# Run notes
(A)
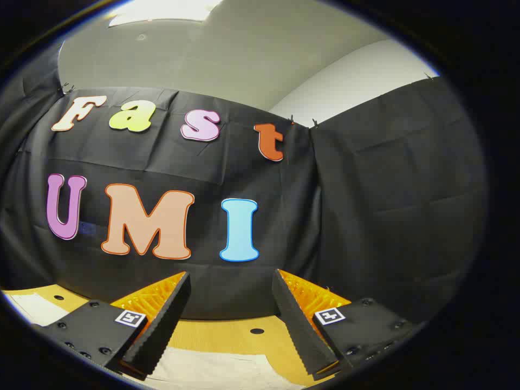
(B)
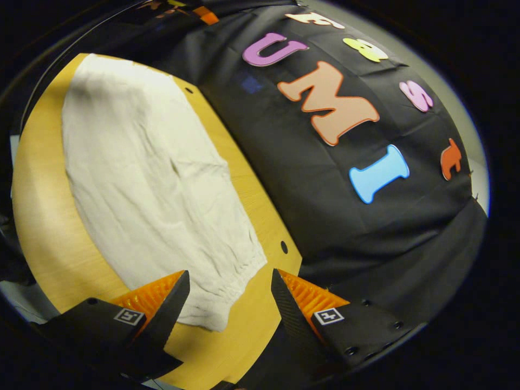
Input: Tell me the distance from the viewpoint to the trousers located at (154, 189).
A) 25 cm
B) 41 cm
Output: A) 25 cm
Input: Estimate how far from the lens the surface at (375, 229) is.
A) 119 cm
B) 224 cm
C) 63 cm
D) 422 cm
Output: C) 63 cm
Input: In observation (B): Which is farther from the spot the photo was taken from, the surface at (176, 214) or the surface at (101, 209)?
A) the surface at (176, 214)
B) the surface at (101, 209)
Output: A) the surface at (176, 214)
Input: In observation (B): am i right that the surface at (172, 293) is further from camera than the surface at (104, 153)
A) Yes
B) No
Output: B) No
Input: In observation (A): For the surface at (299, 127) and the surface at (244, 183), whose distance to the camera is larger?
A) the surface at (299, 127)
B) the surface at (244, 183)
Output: A) the surface at (299, 127)
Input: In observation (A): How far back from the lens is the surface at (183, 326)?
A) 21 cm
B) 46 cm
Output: B) 46 cm
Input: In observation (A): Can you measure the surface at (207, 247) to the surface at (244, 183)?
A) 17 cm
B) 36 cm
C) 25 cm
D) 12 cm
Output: B) 36 cm
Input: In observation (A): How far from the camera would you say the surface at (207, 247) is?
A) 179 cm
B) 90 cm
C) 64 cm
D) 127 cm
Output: C) 64 cm
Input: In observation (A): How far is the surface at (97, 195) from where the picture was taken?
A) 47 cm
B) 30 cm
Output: A) 47 cm
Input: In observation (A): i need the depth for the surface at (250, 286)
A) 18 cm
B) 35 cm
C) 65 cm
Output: C) 65 cm
